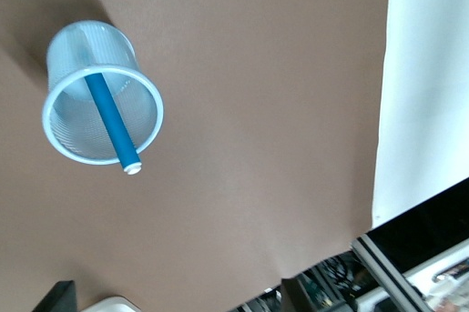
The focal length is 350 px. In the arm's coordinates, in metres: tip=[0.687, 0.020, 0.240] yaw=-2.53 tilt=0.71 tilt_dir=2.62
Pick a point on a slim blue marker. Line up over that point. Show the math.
Slim blue marker: at (111, 122)
Going straight down, the gripper lands at: (111, 93)
Error right in the image ≈ -0.006 m
Error up in the image ≈ -0.014 m
Image right, in the arm's axes = (cos(yaw), sin(yaw)) = (cos(-2.53), sin(-2.53)) = (-0.819, -0.574)
Image up, in the arm's axes = (-sin(yaw), cos(yaw)) = (0.574, -0.819)
Move = error right × image right + error up × image up = -0.006 × (-0.819, -0.574) + (-0.014) × (0.574, -0.819) = (-0.003, 0.015) m
Target = tip + move = (0.687, 0.020) + (-0.003, 0.015) = (0.684, 0.035) m
Length of the move = √((-0.003)² + 0.015²) = 0.015 m
Lined up to begin with (within 0.02 m)? 0.015 < 0.02, so yes
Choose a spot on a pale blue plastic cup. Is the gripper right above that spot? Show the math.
Pale blue plastic cup: at (65, 66)
Going straight down, the gripper lands at: (111, 93)
Error right in the image ≈ -0.029 m
Error up in the image ≈ 0.031 m
Image right, in the arm's axes = (cos(yaw), sin(yaw)) = (cos(-2.53), sin(-2.53)) = (-0.819, -0.574)
Image up, in the arm's axes = (-sin(yaw), cos(yaw)) = (0.574, -0.819)
Move = error right × image right + error up × image up = -0.029 × (-0.819, -0.574) + 0.031 × (0.574, -0.819) = (0.042, -0.009) m
Target = tip + move = (0.687, 0.020) + (0.042, -0.009) = (0.729, 0.011) m
Length of the move = √(0.042² + (-0.009)²) = 0.043 m
Lined up (within 0.02 m)? 0.043 ≥ 0.02, so no
